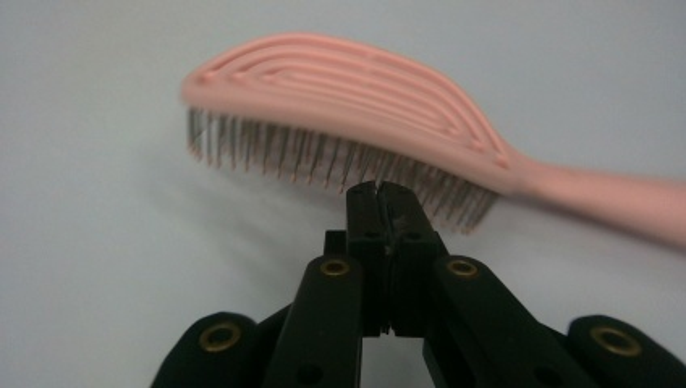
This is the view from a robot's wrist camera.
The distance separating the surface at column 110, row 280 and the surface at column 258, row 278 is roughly five centimetres.
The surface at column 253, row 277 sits thirteen centimetres from the camera.
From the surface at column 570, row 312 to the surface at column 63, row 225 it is nineteen centimetres.
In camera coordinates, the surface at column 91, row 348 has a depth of eleven centimetres.
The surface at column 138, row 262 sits twelve centimetres from the camera.
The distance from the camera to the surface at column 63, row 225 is thirteen centimetres.
